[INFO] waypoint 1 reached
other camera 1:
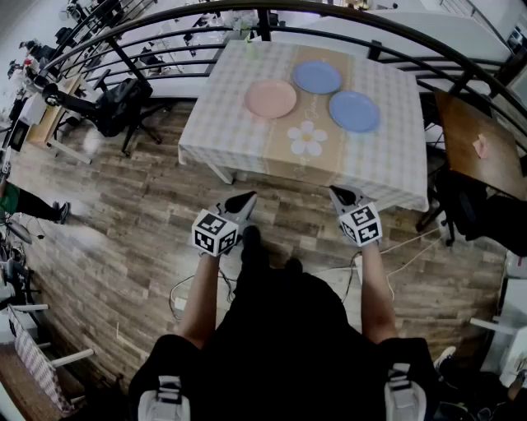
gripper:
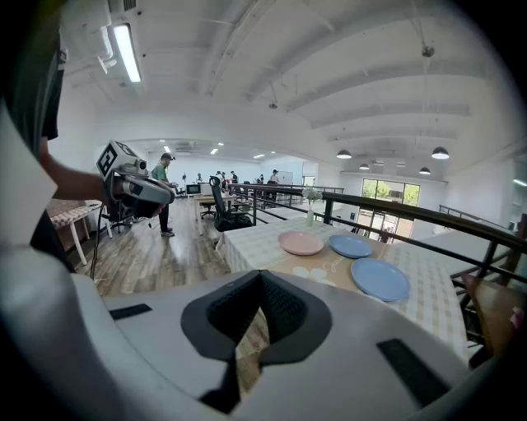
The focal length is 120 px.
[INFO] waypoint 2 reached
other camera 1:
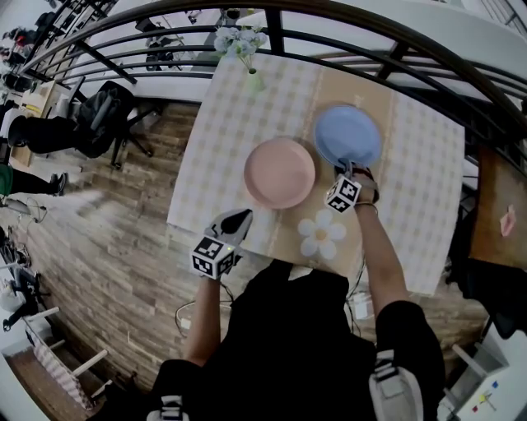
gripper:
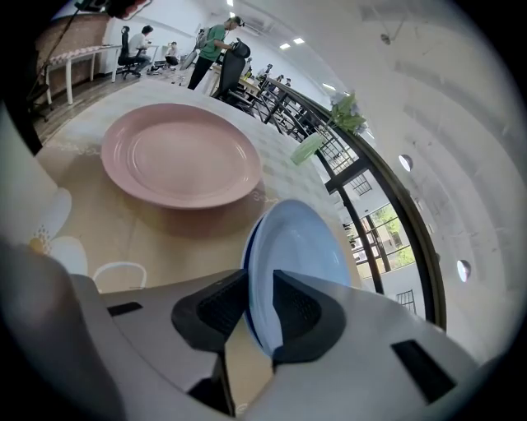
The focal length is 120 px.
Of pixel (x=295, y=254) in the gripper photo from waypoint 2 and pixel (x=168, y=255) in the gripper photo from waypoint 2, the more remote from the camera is pixel (x=295, y=254) in the gripper photo from waypoint 2.
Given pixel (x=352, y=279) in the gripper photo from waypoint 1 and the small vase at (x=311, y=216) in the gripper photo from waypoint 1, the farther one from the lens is the small vase at (x=311, y=216) in the gripper photo from waypoint 1.
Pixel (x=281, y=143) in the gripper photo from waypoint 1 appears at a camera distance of 4.30 m.
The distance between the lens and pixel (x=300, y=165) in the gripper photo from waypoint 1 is 5.65 m.
